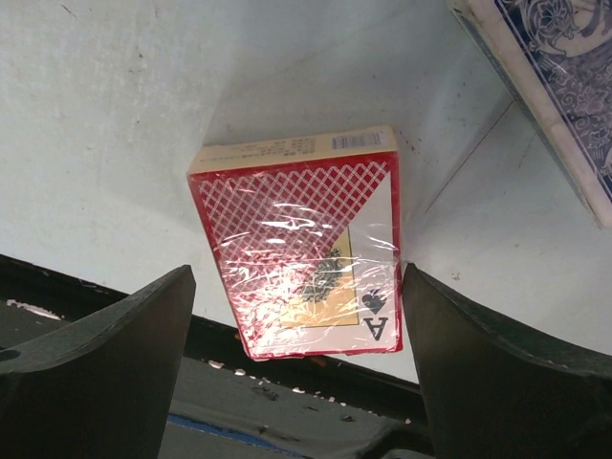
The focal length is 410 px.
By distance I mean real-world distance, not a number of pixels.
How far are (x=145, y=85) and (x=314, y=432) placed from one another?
0.208 metres

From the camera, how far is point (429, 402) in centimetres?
11.9

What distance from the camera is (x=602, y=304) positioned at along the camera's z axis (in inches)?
6.95

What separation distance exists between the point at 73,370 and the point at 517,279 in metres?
0.163

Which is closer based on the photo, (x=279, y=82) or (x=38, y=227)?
(x=279, y=82)

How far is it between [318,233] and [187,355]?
0.115 metres

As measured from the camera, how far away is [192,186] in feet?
0.419

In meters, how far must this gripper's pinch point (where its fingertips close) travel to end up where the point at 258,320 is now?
0.025

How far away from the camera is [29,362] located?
0.067m

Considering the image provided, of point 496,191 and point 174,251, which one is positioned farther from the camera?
point 174,251

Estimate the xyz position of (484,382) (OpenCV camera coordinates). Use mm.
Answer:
(37, 32, 85)

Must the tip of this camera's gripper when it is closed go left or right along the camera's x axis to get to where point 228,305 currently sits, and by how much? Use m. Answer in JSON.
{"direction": "left", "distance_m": 0.032}

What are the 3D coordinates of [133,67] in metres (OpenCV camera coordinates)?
(-0.054, -0.051, 0.128)

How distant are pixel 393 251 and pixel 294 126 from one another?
53 mm

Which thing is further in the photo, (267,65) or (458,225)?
(458,225)

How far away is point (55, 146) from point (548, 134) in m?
0.160

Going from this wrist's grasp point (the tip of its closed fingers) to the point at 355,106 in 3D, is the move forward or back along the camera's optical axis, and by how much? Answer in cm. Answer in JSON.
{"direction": "back", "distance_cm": 1.8}

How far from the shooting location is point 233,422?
0.790 feet

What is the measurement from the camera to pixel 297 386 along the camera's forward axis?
0.218 meters

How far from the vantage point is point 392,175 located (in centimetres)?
12.3

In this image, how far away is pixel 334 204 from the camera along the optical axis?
0.129m

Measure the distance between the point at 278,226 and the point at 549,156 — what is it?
3.68 inches

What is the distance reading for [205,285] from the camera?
0.181 meters

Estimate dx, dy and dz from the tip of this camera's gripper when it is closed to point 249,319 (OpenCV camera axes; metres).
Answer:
(-0.018, 0.018, 0.009)

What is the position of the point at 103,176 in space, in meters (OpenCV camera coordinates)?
(-0.075, -0.020, 0.151)

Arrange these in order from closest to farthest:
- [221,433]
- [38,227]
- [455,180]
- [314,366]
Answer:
[455,180], [38,227], [314,366], [221,433]

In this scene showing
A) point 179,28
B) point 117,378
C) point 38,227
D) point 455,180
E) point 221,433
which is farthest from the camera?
point 221,433
